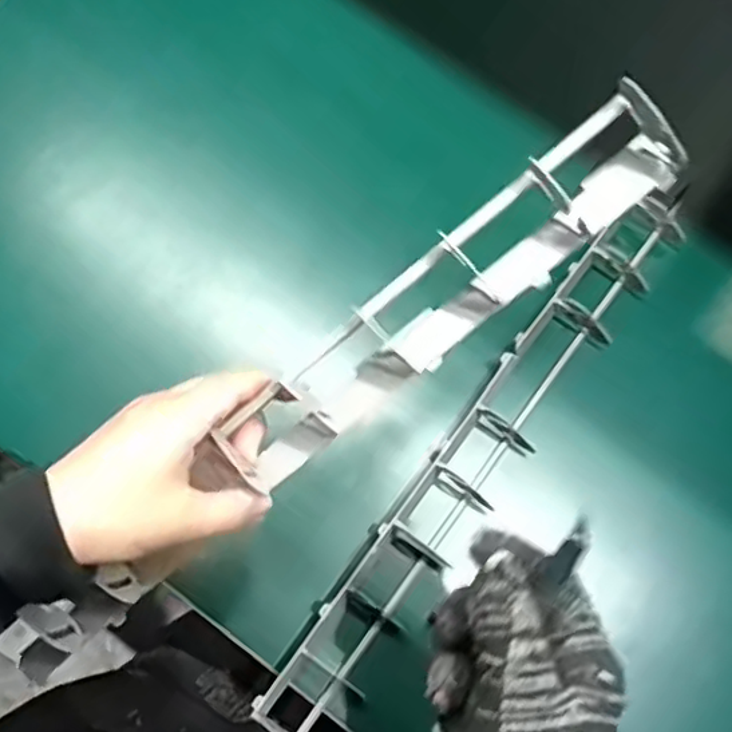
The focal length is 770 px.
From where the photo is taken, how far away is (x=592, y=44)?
788mm

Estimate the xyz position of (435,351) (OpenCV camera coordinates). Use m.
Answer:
(0.032, -0.006, 0.364)

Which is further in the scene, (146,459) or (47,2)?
(47,2)

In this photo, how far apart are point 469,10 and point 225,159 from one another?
0.28 meters

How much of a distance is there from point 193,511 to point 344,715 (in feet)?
0.67

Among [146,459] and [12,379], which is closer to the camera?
[146,459]

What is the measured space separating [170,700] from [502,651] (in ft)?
1.04

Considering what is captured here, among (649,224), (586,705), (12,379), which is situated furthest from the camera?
(12,379)

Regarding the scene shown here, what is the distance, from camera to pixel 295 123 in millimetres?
766

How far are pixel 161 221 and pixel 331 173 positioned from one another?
0.18 m

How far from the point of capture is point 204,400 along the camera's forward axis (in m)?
0.35

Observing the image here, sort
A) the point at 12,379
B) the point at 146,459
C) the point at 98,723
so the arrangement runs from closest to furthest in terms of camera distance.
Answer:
the point at 146,459
the point at 98,723
the point at 12,379

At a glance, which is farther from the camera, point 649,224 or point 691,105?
point 691,105

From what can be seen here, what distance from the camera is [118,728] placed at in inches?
19.24

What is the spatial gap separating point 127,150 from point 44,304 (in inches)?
6.20

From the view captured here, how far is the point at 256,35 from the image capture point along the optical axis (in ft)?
2.34

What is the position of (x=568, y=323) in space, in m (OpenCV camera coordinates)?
(0.138, -0.029, 0.539)

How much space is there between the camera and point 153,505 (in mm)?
336

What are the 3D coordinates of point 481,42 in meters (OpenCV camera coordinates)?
(0.113, -0.319, 0.790)

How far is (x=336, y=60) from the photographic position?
75.9 cm

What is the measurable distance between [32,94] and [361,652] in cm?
49.1

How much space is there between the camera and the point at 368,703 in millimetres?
477

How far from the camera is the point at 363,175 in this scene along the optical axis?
810mm
